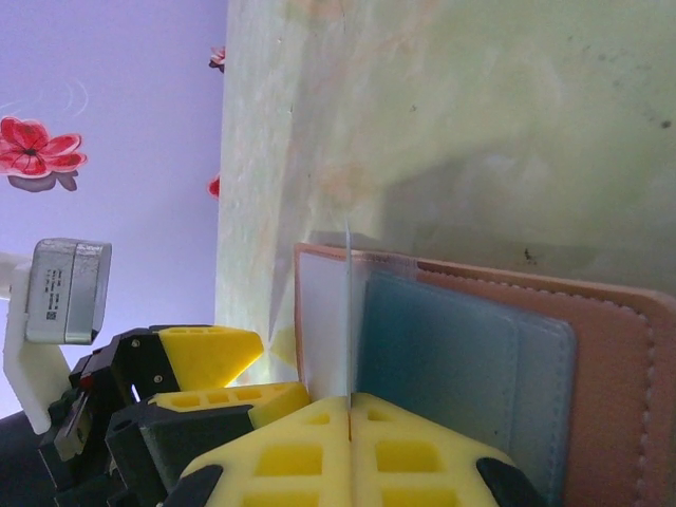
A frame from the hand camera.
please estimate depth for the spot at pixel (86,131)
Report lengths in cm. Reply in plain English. From the lens, the spot at pixel (86,131) is about 52.2 cm away.
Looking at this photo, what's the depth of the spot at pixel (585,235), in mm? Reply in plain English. The distance from the camera to the spot at pixel (585,235) is 70 mm.
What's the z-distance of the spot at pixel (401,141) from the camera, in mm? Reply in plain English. The distance from the camera to the spot at pixel (401,141) is 124 mm.
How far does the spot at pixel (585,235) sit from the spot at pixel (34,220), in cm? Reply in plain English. In the real scene, the spot at pixel (34,220) and the spot at pixel (585,235) are separated by 62.0 cm, point to point.
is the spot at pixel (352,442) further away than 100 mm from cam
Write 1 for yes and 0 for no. 0
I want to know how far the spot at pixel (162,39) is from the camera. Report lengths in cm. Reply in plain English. In this image, the depth of the spot at pixel (162,39) is roughly 53.8 cm.
